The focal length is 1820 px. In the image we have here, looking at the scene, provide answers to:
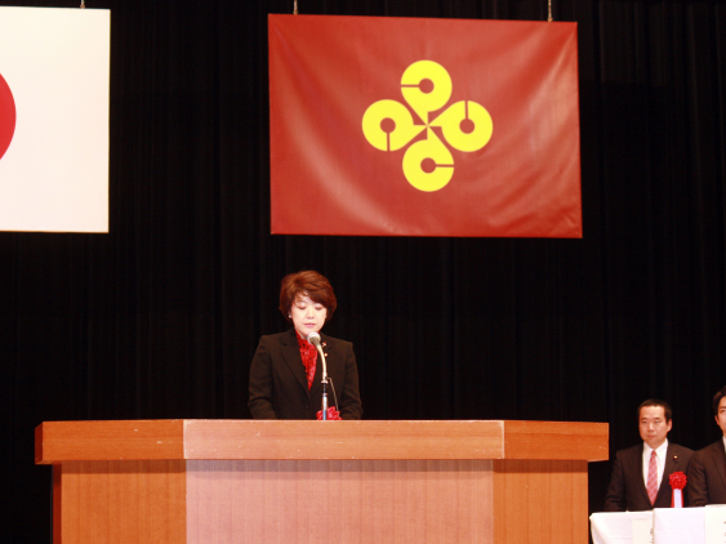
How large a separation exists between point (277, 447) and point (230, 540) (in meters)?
0.22

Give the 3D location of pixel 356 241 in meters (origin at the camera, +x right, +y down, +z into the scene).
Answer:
(-0.04, -0.17, 10.22)

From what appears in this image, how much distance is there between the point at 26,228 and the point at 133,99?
97.5 inches

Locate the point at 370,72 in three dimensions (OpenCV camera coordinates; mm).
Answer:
(35, -899, 8219)

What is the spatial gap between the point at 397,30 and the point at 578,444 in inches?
174

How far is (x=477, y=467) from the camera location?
404 centimetres

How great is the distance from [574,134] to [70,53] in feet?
7.51

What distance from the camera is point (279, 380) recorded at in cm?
610

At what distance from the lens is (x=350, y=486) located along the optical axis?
13.2 ft

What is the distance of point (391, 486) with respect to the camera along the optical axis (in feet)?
13.2

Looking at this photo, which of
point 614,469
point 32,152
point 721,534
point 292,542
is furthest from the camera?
point 614,469

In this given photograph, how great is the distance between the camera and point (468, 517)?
4.01 m

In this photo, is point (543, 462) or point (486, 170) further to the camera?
point (486, 170)

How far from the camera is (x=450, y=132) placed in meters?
8.26

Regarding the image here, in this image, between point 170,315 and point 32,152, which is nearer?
point 32,152

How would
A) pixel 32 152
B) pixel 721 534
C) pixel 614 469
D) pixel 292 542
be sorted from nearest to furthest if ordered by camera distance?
pixel 292 542 < pixel 721 534 < pixel 32 152 < pixel 614 469

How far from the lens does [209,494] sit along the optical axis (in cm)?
394

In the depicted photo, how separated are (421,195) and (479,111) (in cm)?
48

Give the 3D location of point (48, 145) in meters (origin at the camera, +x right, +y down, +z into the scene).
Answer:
(-1.35, -0.54, 7.80)

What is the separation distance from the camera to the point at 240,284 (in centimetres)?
989

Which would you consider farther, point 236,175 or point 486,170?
point 236,175

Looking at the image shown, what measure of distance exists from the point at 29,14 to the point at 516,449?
4.44 meters

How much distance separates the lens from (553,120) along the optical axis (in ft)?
27.2
